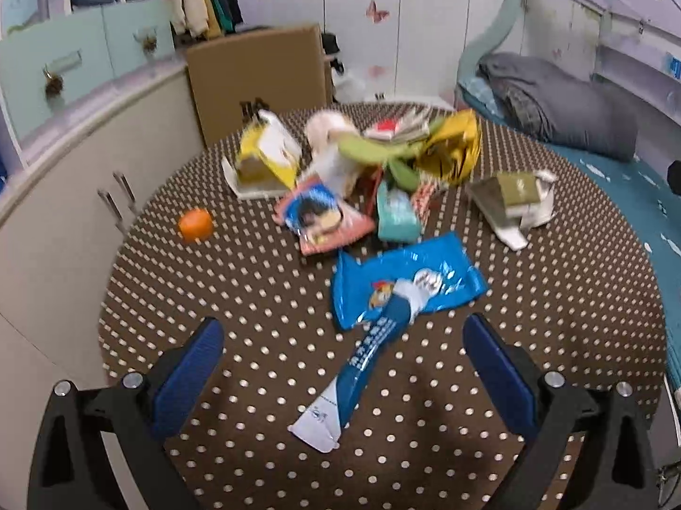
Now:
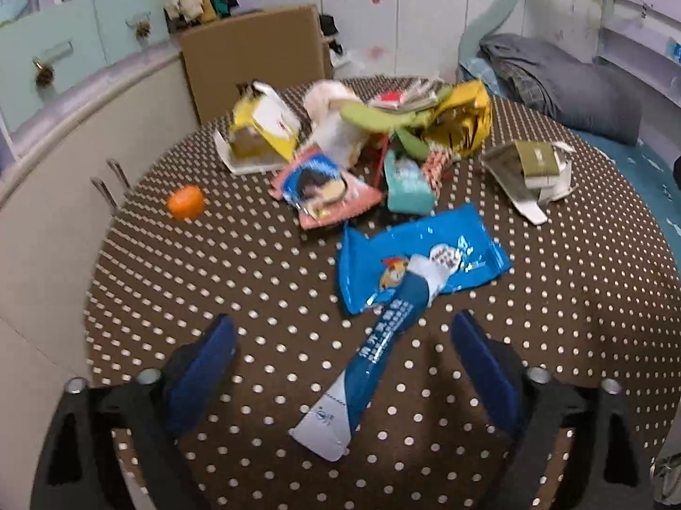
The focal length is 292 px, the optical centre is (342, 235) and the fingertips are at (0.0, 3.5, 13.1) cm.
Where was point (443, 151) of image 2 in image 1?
[432, 182]
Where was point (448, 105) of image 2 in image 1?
[439, 137]
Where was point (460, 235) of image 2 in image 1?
[443, 260]
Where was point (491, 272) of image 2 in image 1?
[469, 294]
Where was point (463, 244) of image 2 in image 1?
[445, 269]
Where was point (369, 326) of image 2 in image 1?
[358, 339]
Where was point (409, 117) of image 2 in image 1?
[402, 148]
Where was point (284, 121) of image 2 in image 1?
[287, 149]
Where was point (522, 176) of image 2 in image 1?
[503, 205]
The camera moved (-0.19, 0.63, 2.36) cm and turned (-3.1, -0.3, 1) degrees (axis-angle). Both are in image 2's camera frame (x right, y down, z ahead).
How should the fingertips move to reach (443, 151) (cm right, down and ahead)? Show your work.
Same point in image 1: (432, 182)
Lens distortion: too large to triangulate
Depth ≈ 22.4 cm
Right of the camera ≈ 8.4 cm
Down from the camera ≈ -6.9 cm
From the fingertips = (right, down, depth) − fingertips = (8.4, -6.9, 22.4) − (0.0, 3.5, 13.1) = (8.4, -10.4, 9.3) cm
Between the fingers? no
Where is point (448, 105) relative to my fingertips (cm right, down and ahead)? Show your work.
Same point in image 1: (439, 137)
Lens distortion: too large to triangulate
Depth ≈ 22.6 cm
Right of the camera ≈ 9.4 cm
Down from the camera ≈ -11.5 cm
From the fingertips = (right, down, depth) − fingertips = (9.4, -11.5, 22.6) − (0.0, 3.5, 13.1) = (9.4, -15.0, 9.5) cm
Between the fingers? no
